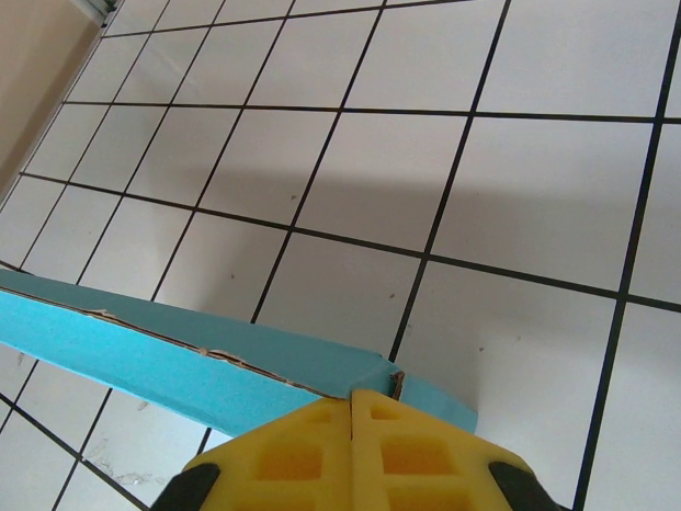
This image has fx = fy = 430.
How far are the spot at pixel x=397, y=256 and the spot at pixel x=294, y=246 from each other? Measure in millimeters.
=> 75 millimeters or so.
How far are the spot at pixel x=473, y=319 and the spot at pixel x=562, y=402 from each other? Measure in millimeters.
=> 56 millimeters or so.
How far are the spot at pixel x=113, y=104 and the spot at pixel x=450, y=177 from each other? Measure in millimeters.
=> 397 millimeters or so.
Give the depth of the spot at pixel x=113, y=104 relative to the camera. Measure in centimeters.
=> 47.4 centimeters from the camera.
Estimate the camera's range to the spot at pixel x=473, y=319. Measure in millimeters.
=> Around 229 millimeters.
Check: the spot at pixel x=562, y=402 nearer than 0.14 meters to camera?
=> no
